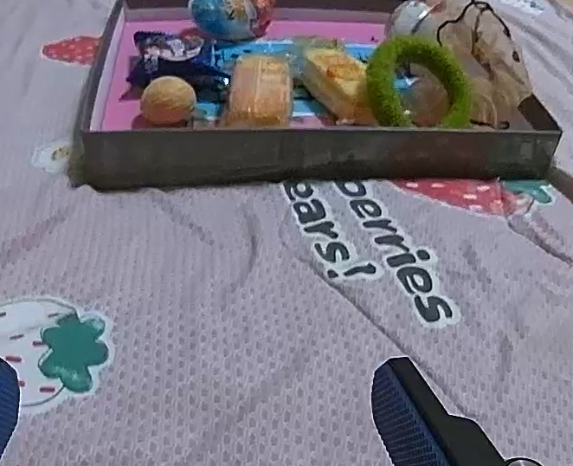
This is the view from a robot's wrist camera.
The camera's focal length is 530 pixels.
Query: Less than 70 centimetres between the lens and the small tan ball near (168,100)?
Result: yes
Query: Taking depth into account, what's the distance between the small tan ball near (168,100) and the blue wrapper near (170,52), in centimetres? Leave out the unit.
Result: 5.9
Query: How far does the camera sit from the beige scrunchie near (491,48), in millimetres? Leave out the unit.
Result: 349
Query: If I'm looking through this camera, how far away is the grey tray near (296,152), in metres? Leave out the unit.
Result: 0.293
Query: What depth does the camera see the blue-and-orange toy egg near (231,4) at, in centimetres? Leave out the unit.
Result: 39.4
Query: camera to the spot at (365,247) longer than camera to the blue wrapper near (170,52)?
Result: no
